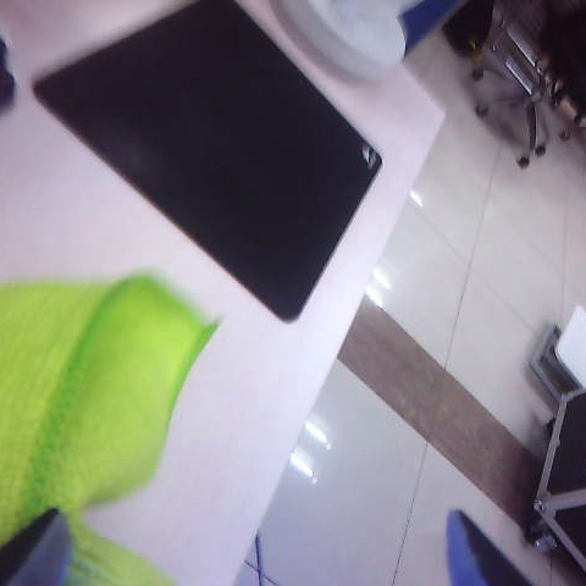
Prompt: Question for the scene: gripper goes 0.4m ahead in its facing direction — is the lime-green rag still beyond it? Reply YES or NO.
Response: NO.

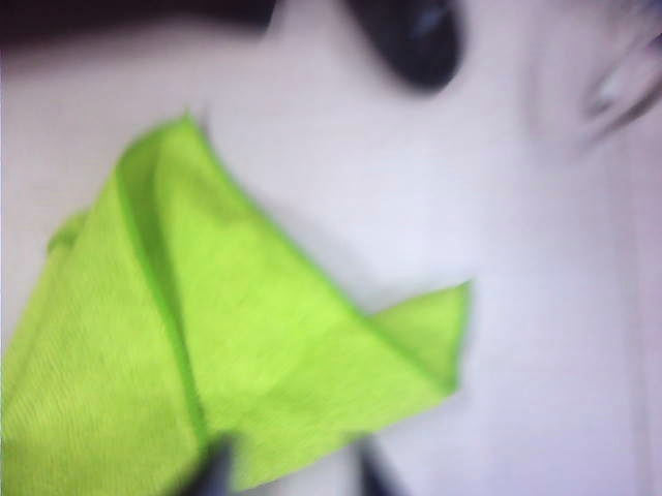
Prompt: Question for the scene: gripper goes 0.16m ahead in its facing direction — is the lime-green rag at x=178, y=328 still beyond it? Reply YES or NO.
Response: NO.

